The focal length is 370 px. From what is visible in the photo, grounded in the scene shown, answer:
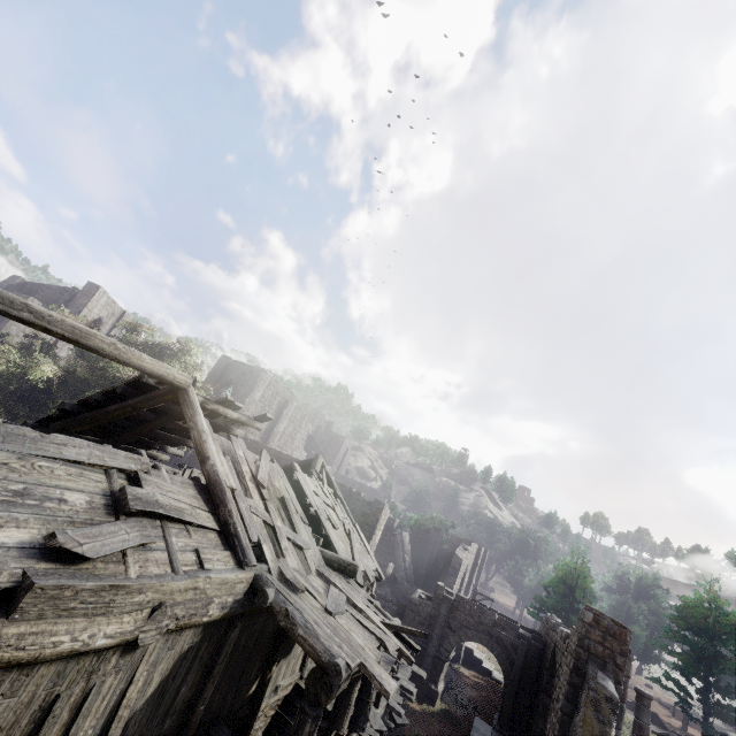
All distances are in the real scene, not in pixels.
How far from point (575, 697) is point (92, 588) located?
1349cm

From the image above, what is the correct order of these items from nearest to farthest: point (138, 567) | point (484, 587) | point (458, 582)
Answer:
point (138, 567) → point (458, 582) → point (484, 587)

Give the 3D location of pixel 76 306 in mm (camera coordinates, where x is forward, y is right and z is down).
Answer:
(31891, -25263, -5332)

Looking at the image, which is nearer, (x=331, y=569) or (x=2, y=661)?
(x=2, y=661)

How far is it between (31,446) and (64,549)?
1.69 metres

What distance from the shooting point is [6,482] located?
4.62 metres

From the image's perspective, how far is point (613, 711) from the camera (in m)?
9.98

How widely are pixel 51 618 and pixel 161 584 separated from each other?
150 cm

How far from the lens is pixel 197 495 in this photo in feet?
26.5

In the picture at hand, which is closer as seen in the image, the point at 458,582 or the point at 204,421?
the point at 204,421

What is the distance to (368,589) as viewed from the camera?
50.4 ft

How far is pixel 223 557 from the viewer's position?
727 centimetres

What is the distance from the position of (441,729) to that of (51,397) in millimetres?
23920

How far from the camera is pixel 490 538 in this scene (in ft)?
233

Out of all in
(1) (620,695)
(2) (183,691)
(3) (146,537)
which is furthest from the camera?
(1) (620,695)

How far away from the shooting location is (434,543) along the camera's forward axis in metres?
39.0

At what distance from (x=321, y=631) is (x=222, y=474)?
13.1 feet

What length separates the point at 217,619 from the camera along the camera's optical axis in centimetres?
678

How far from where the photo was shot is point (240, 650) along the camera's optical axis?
308 inches

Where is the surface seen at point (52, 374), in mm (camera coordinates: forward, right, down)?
(18609, -15963, 320)

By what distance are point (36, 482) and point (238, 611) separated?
4402 mm

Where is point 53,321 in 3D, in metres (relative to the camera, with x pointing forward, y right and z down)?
(7.24, -6.19, -0.92)

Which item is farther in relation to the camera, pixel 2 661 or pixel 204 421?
pixel 204 421
